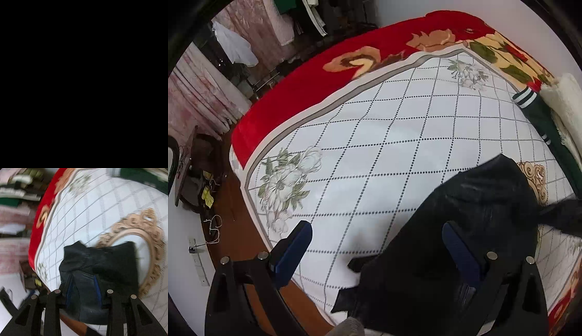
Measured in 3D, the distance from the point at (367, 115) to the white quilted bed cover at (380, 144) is 73 mm.
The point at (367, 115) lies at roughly 300 mm from the camera.
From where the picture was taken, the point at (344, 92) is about 319 mm away.
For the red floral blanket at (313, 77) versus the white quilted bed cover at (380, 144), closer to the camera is the white quilted bed cover.
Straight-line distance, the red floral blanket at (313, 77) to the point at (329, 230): 375 mm.
